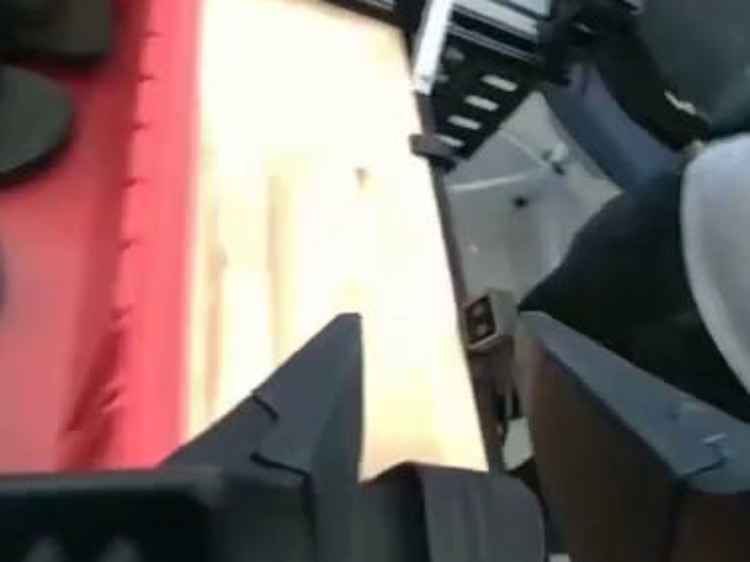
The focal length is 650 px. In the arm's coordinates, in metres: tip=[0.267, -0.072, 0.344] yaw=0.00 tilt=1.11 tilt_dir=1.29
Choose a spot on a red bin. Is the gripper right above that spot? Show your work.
Red bin: pixel (148, 156)
Where the gripper would land: below the picture
Gap right in the picture ≈ -0.048 m
Gap up in the picture ≈ 0.148 m
Picture right, in the arm's axes = (cos(yaw), sin(yaw)) = (cos(0.00), sin(0.00)) = (1.000, 0.000)
Picture up, in the arm's axes = (-sin(yaw), cos(yaw)) = (0.000, 1.000)
Move = gap right × picture right + gap up × picture up = -0.048 × (1.000, 0.000) + 0.148 × (0.000, 1.000) = (-0.048, 0.148) m
Goal = tip + move = (0.267, -0.072) + (-0.048, 0.148) = (0.219, 0.076) m
Length of the move = √((-0.048)² + 0.148²) = 0.156 m
Lined up (within 0.02 m)? 0.156 ≥ 0.02, so no
